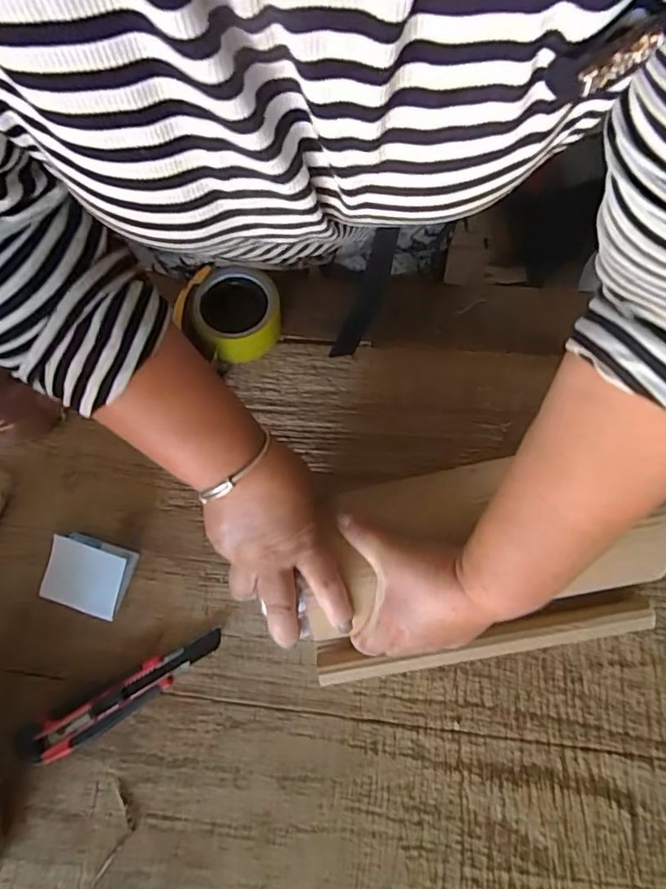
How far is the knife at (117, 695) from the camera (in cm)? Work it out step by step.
Edge pixels: (17, 754), (221, 642)
Actual size across the view ~ 20.5 cm
Size in the image = sqrt((221 - 17)**2 + (754 - 642)**2) = 233 px
Focal length ~ 540 px
Distance = focal length * actual size / size in the image = 540 * 20.5 / 233 = 47.5 cm
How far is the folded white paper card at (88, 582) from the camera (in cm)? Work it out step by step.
Edge pixels: (48, 560), (127, 588)
Actual size across the view ~ 8.0 cm
Size in the image = sqrt((127 - 48)**2 + (588 - 560)**2) = 84 px
Distance = focal length * actual size / size in the image = 540 * 8.0 / 84 = 51.4 cm
